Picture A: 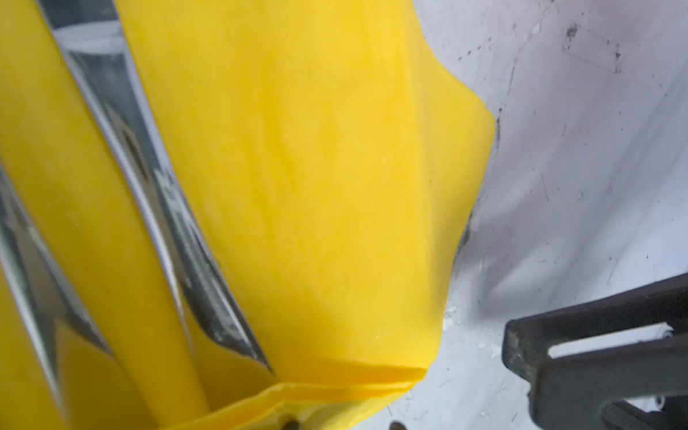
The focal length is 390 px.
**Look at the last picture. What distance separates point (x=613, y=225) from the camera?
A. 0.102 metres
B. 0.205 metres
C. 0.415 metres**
B

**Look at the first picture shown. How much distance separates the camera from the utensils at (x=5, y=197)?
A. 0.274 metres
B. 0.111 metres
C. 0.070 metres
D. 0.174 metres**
C

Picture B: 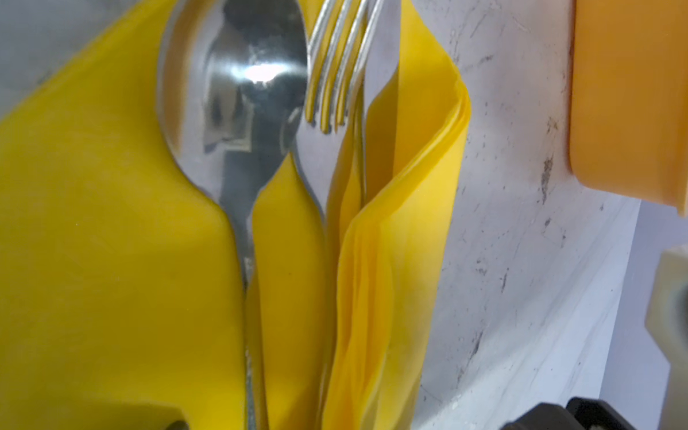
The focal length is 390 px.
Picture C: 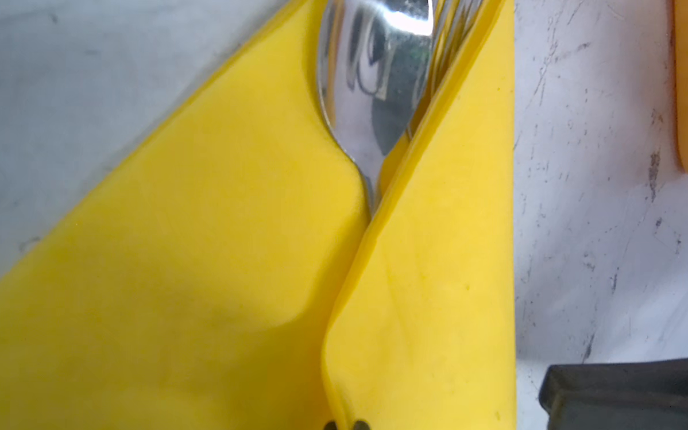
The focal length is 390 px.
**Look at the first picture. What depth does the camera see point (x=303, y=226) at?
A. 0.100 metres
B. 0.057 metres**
A

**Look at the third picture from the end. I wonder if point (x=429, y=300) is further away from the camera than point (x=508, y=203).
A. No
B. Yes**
A

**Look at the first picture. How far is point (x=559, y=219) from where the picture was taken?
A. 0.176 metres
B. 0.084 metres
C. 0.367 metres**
A

